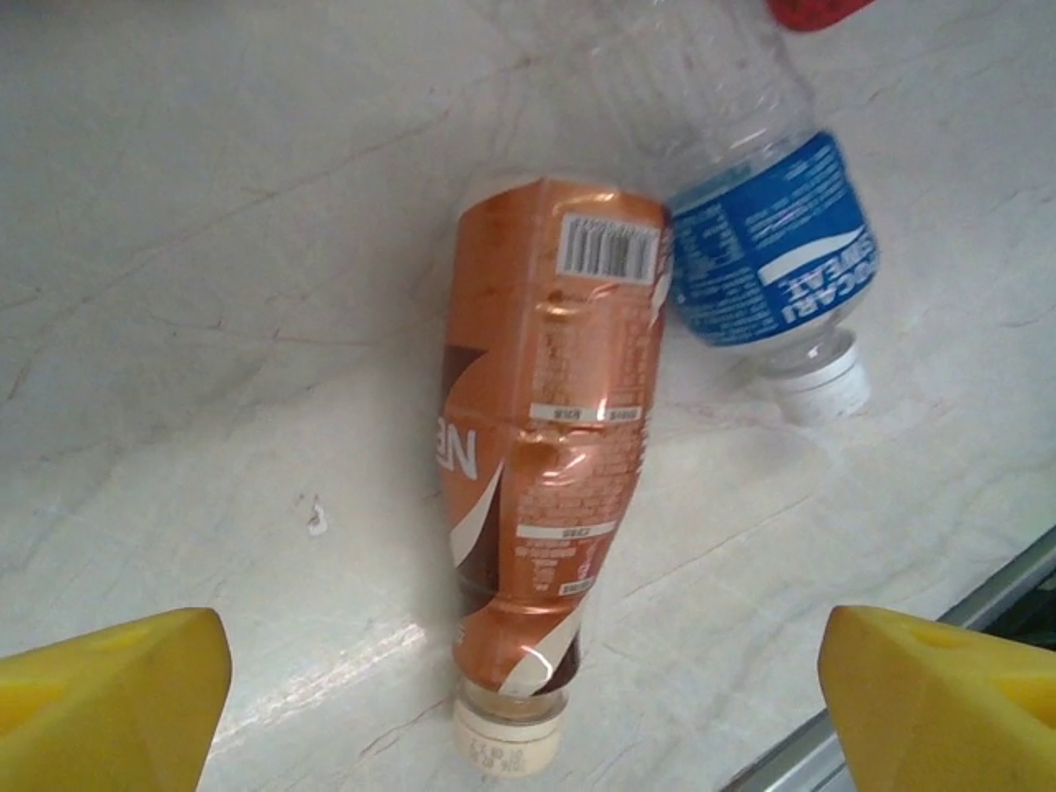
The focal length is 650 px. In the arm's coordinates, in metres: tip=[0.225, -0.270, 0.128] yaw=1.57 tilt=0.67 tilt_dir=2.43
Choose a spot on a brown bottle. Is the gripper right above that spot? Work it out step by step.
Brown bottle: pixel (553, 479)
Going straight down, the gripper lands at: (352, 532)
Error right in the picture ≈ 0.036 m
Error up in the picture ≈ 0.017 m
Picture right, in the arm's axes = (cos(yaw), sin(yaw)) = (cos(1.57), sin(1.57)) = (0.001, 1.000)
Picture up, in the arm's axes = (-sin(yaw), cos(yaw)) = (-1.000, 0.001)
Move = error right × picture right + error up × picture up = 0.036 × (0.001, 1.000) + 0.017 × (-1.000, 0.001) = (-0.017, 0.036) m
Target = tip + move = (0.225, -0.270) + (-0.017, 0.036) = (0.208, -0.234) m
Length of the move = √((-0.017)² + 0.036²) = 0.040 m
Lined up (within 0.02 m)? 0.040 ≥ 0.02, so no
